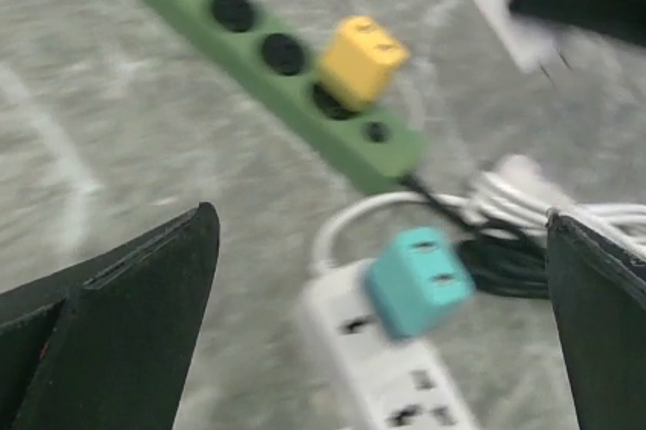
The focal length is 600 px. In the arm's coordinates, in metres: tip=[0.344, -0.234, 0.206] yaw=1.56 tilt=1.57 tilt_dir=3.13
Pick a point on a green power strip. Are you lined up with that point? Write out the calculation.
Green power strip: at (369, 146)
Where the gripper would land if it went straight down: (246, 424)
Error right in the picture ≈ 0.043 m
Error up in the picture ≈ 0.162 m
Picture right, in the arm's axes = (cos(yaw), sin(yaw)) = (cos(1.56), sin(1.56)) = (0.011, 1.000)
Picture up, in the arm's axes = (-sin(yaw), cos(yaw)) = (-1.000, 0.011)
Move = error right × picture right + error up × picture up = 0.043 × (0.011, 1.000) + 0.162 × (-1.000, 0.011) = (-0.162, 0.045) m
Target = tip + move = (0.344, -0.234) + (-0.162, 0.045) = (0.182, -0.189) m
Length of the move = √((-0.162)² + 0.045²) = 0.168 m
Lined up (within 0.02 m)? 0.168 ≥ 0.02, so no
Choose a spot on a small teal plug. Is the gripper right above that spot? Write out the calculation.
Small teal plug: at (417, 280)
Where the gripper would land if it went straight down: (246, 424)
Error right in the picture ≈ 0.055 m
Error up in the picture ≈ 0.049 m
Picture right, in the arm's axes = (cos(yaw), sin(yaw)) = (cos(1.56), sin(1.56)) = (0.011, 1.000)
Picture up, in the arm's axes = (-sin(yaw), cos(yaw)) = (-1.000, 0.011)
Move = error right × picture right + error up × picture up = 0.055 × (0.011, 1.000) + 0.049 × (-1.000, 0.011) = (-0.048, 0.056) m
Target = tip + move = (0.344, -0.234) + (-0.048, 0.056) = (0.296, -0.178) m
Length of the move = √((-0.048)² + 0.056²) = 0.074 m
Lined up (within 0.02 m)? 0.074 ≥ 0.02, so no
